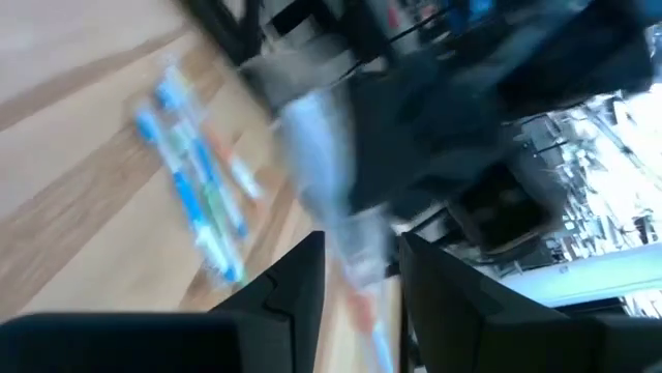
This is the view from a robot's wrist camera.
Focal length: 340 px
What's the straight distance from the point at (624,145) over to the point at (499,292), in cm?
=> 544.7 centimetres
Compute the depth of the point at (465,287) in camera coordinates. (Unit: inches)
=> 2.7 inches
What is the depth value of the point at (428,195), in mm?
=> 163 millimetres
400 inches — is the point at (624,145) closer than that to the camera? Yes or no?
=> Yes
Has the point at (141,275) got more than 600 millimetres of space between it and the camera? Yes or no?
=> No
